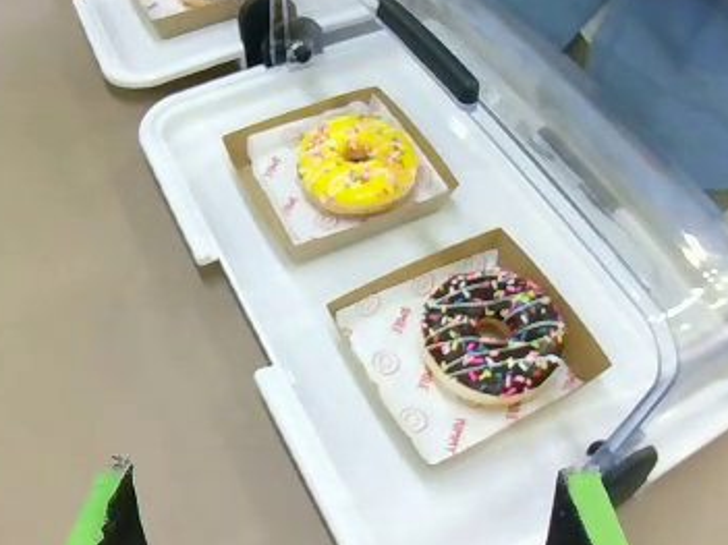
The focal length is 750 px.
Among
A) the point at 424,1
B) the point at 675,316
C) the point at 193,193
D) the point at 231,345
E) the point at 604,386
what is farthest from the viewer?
the point at 193,193

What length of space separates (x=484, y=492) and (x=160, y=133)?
0.375m

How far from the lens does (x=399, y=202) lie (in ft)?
1.828

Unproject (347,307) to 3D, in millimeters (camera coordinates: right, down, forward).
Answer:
(-11, 24, 505)

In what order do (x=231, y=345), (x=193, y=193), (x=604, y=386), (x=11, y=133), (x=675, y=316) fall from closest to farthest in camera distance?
(x=675, y=316)
(x=604, y=386)
(x=231, y=345)
(x=193, y=193)
(x=11, y=133)

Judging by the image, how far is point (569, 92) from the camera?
38.5 centimetres

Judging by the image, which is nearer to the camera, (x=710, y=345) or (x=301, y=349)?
(x=710, y=345)

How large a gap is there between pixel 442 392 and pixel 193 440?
0.533 ft

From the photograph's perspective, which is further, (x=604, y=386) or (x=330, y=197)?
(x=330, y=197)

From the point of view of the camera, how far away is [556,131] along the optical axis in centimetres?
35.6

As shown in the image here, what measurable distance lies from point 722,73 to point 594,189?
37.6 cm

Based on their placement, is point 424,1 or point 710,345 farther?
point 424,1

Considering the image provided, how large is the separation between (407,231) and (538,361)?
15.2cm

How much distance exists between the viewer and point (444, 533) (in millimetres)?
423

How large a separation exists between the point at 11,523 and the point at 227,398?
6.49 inches

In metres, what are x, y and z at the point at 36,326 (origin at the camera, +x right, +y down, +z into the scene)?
(-0.237, 0.039, 0.507)

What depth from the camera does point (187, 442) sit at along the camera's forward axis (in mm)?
461

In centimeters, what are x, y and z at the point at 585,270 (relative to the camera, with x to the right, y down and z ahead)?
(16.4, -0.2, 53.9)

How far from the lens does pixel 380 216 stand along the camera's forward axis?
541 mm

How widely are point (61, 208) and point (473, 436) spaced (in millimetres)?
368

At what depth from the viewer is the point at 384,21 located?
40.7cm

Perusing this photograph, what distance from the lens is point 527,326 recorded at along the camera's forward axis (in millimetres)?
468

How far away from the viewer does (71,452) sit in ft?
1.485
